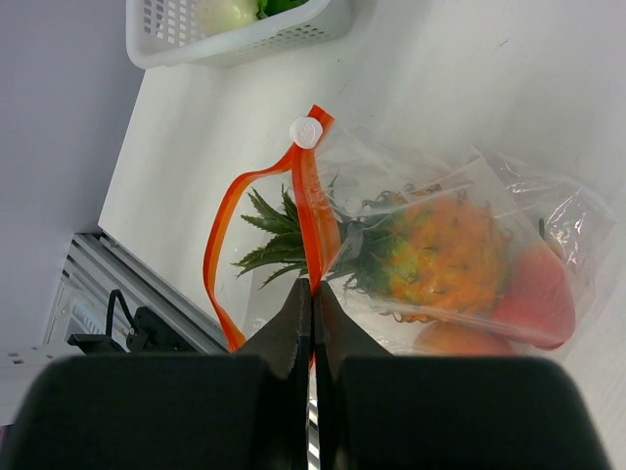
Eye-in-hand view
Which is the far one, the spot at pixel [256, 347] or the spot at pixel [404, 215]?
spot at pixel [404, 215]

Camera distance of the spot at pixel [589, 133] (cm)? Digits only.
30.0

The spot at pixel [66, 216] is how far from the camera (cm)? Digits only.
62.3

